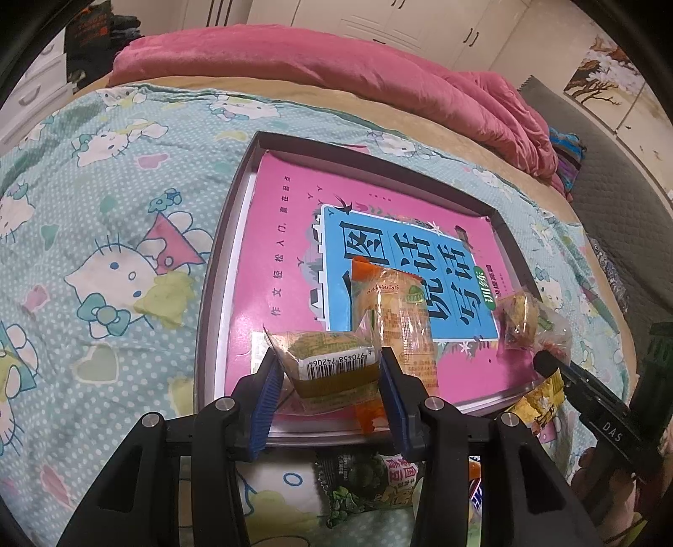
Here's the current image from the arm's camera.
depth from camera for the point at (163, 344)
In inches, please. 4.7
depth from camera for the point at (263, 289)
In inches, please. 6.0
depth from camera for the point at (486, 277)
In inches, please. 9.5
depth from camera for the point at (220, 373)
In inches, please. 4.7
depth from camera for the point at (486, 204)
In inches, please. 11.1
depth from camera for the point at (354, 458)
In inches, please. 4.3
